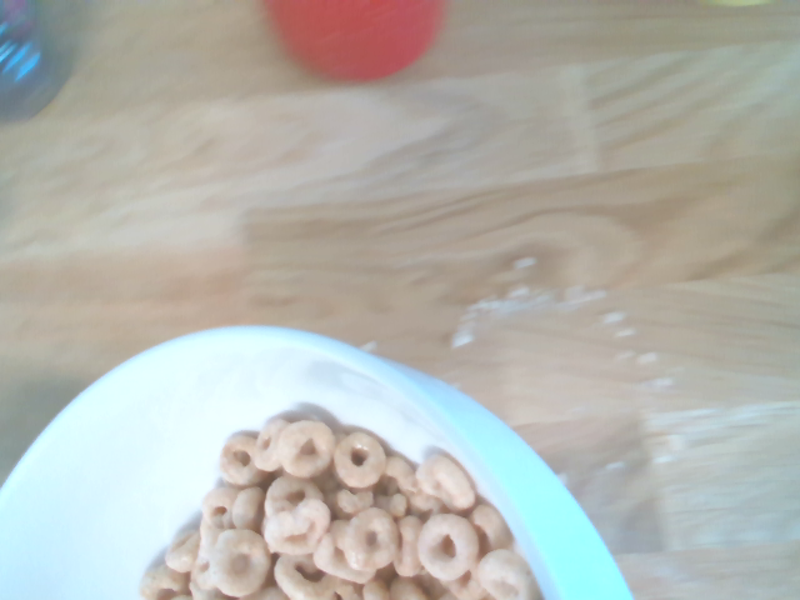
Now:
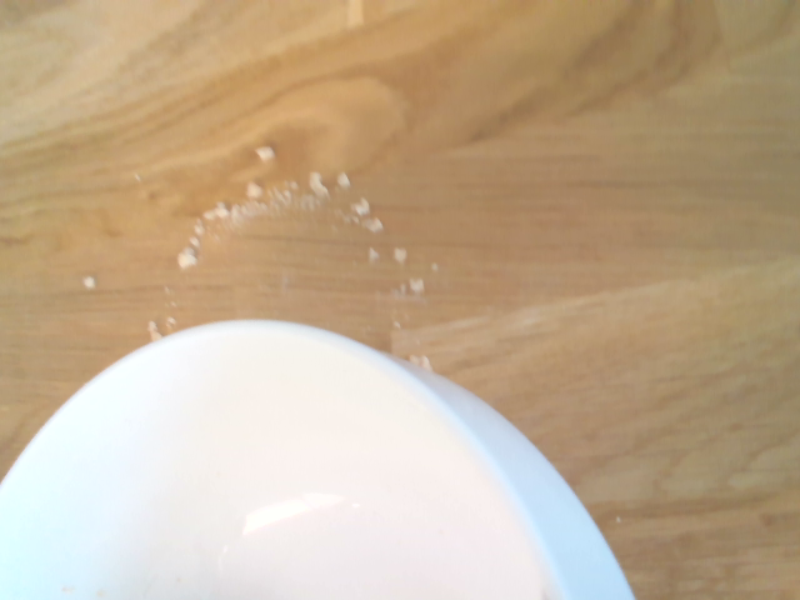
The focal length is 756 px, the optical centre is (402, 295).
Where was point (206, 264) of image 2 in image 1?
[478, 345]
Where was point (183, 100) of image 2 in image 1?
[440, 205]
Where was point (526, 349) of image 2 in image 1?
[745, 434]
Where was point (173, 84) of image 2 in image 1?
[428, 189]
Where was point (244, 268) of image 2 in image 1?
[509, 353]
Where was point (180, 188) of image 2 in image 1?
[445, 280]
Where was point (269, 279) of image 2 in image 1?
[534, 365]
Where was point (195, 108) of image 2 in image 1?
[453, 213]
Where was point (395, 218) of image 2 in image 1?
[639, 328]
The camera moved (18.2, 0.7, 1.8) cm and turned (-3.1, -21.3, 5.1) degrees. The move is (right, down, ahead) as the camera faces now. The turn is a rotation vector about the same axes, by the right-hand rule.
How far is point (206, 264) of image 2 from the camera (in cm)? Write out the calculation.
In image 1: (478, 345)
Lens distortion: small
Without the rotation = (478, 345) rotated by (3.1, 21.3, -5.1) degrees = (790, 286)
Shift in x = 790 − 206 = 584 px
Pixels from centre = 790 − 402 = 388 px
Depth = (focal length × move right − pixels from centre × move ahead) ÷ shift = (756 × 18.2 − 388 × 1.8) ÷ 584 = (13759.2 − 698.4) ÷ 584 = 13060.8 ÷ 584 = 22.4 cm
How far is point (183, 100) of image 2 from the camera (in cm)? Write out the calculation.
In image 1: (440, 205)
Lens distortion: small
Without the rotation = (440, 205) rotated by (3.1, 21.3, -5.1) degrees = (731, 136)
Shift in x = 731 − 183 = 548 px
Pixels from centre = 731 − 402 = 329 px
Depth = (focal length × move right − pixels from centre × move ahead) ÷ shift = (756 × 18.2 − 329 × 1.8) ÷ 548 = (13759.2 − 592.2) ÷ 548 = 13167 ÷ 548 = 24.0 cm
